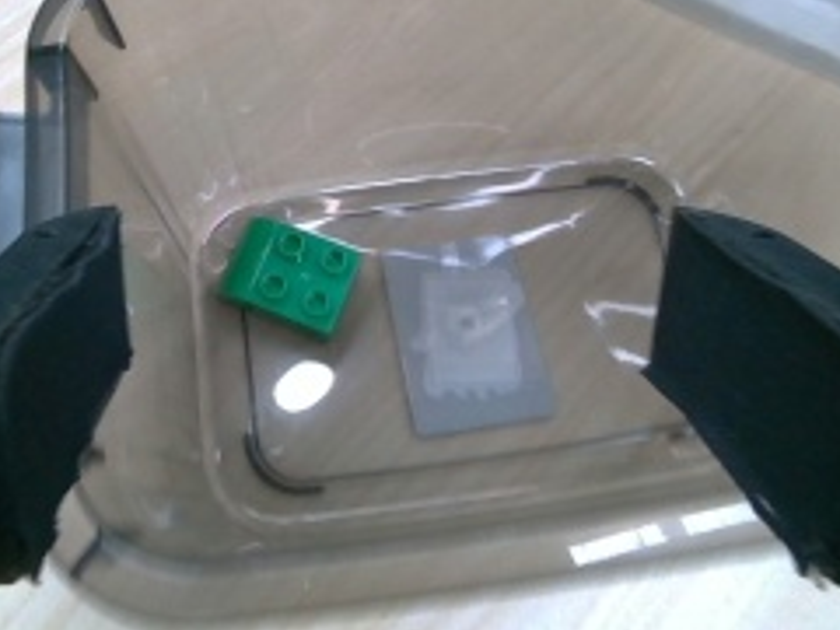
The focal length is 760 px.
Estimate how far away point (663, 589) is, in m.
0.249
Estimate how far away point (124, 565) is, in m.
0.136
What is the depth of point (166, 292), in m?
0.256
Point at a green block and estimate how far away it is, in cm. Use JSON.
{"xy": [288, 274], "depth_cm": 27.2}
